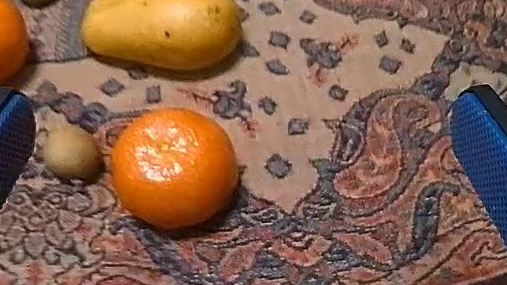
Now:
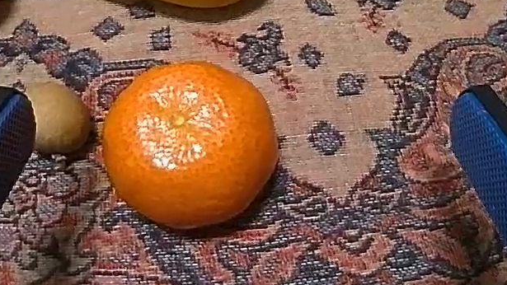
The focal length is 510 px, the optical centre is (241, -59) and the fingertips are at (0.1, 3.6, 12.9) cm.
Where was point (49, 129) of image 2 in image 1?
[67, 159]
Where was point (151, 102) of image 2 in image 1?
[144, 135]
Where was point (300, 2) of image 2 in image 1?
[261, 64]
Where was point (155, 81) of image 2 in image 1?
[147, 121]
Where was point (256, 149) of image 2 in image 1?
[220, 168]
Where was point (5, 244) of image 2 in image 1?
[35, 246]
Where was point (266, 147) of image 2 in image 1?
[228, 168]
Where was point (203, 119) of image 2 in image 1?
[181, 146]
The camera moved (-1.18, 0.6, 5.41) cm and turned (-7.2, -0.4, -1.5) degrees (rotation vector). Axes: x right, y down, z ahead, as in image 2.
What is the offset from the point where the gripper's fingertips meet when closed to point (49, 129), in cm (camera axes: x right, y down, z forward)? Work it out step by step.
Same point in image 1: (67, 159)
Lens distortion: too large to triangulate
Depth by eye ≈ 13.0 cm
Right of the camera ≈ -5.5 cm
Down from the camera ≈ 5.3 cm
From the fingertips = (right, down, depth) − fingertips = (-5.5, 5.3, 13.0) − (0.1, 3.6, 12.9) = (-5.6, 1.7, 0.1) cm
Between the fingers? no
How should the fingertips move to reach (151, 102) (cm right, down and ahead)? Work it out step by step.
Same point in image 1: (144, 135)
Lens distortion: too large to triangulate
Depth by eye ≈ 11.9 cm
Right of the camera ≈ -2.2 cm
Down from the camera ≈ 3.9 cm
From the fingertips = (right, down, depth) − fingertips = (-2.2, 3.9, 11.9) − (0.1, 3.6, 12.9) = (-2.3, 0.3, -1.0) cm
Between the fingers? maybe
